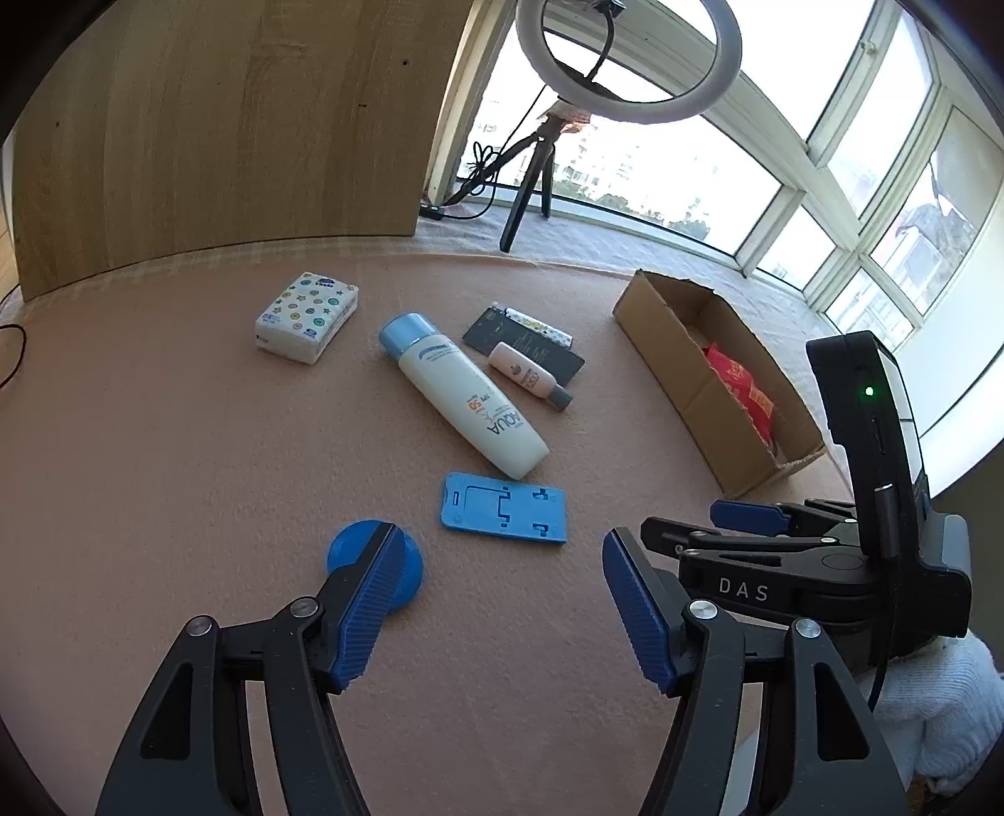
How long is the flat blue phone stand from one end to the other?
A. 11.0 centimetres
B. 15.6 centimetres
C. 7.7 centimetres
C.
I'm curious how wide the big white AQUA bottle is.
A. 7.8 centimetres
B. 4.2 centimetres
B.
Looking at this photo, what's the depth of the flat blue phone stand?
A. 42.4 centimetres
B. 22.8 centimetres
B.
